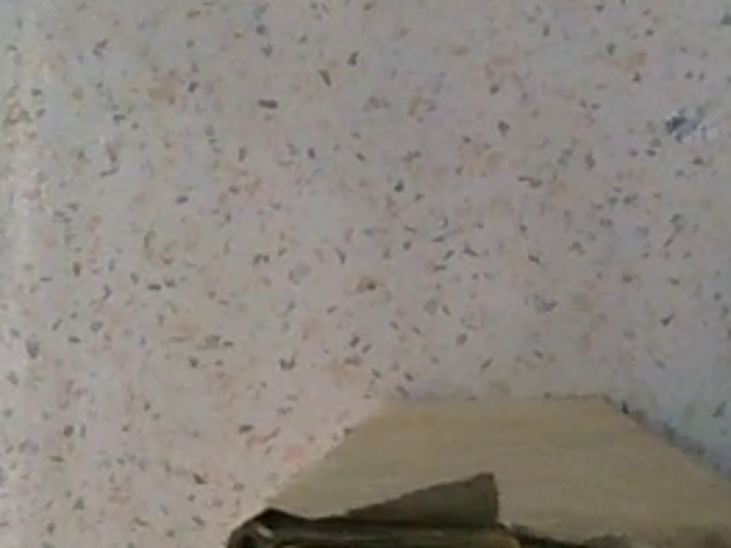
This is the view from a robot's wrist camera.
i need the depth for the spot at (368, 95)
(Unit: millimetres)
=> Approximately 248 mm.
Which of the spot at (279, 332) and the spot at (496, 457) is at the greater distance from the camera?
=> The spot at (279, 332).
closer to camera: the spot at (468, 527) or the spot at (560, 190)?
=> The spot at (468, 527).
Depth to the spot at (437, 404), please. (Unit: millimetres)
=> Approximately 229 mm.
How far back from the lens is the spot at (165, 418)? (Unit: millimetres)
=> Approximately 251 mm.
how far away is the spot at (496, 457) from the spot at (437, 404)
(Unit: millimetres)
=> Approximately 92 mm.
